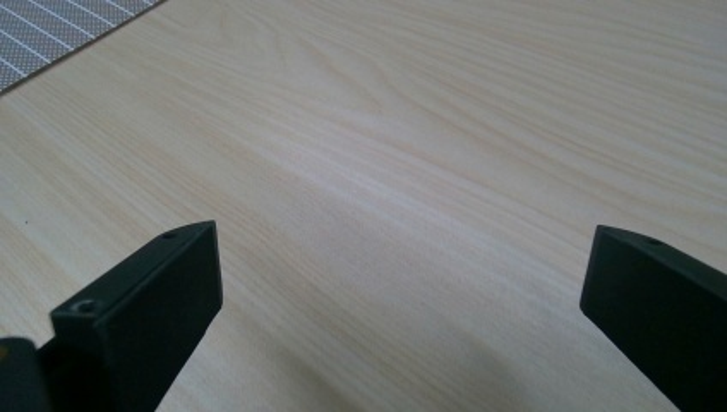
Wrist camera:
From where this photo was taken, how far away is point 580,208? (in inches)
5.9 in

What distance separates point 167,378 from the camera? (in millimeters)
67 mm

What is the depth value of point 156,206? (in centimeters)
15.0 cm

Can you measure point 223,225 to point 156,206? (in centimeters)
3.0 cm

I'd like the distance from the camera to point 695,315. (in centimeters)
6.2 cm

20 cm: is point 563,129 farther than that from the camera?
no

